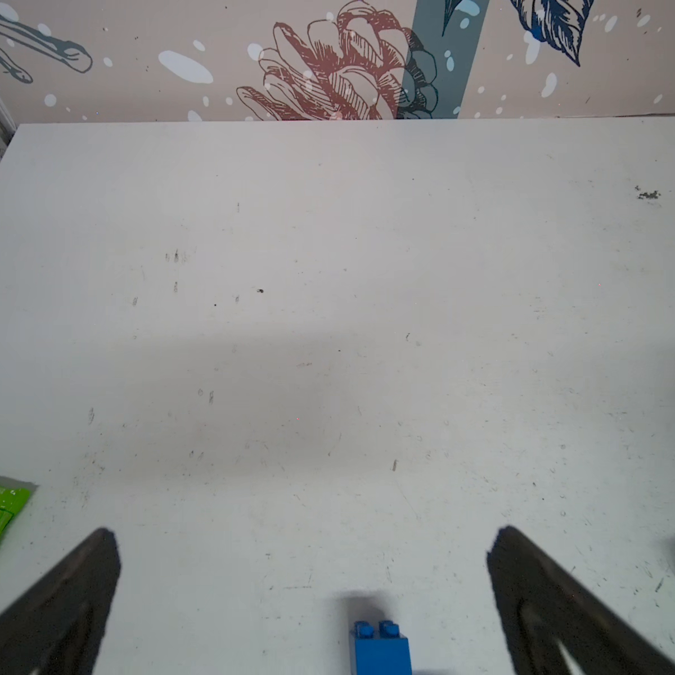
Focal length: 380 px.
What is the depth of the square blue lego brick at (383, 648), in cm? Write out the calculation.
Actual size ~ 3.1 cm
Edges: (354, 648), (408, 648)
Size in pixels = 408 - 354 = 54 px
Depth = focal length * actual size / size in pixels = 380 * 3.1 / 54 = 21.8 cm
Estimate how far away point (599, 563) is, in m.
0.267
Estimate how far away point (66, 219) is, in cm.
41.8
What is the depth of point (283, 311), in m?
0.363
